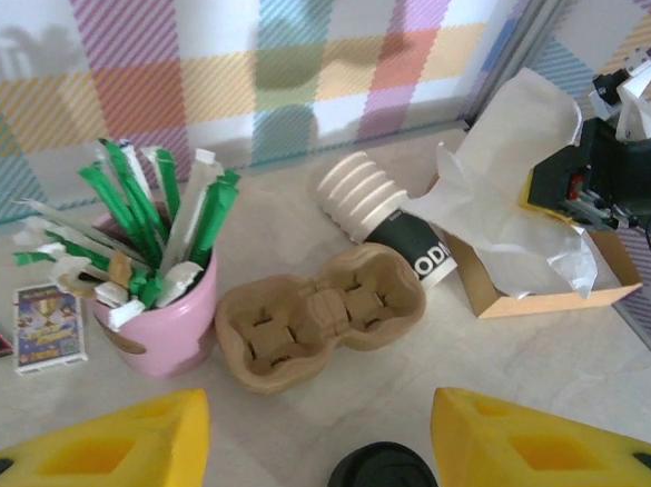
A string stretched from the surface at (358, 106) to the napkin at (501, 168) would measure 29.1 cm.
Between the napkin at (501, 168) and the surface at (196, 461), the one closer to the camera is the surface at (196, 461).
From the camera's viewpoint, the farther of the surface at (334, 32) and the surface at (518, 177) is the surface at (334, 32).
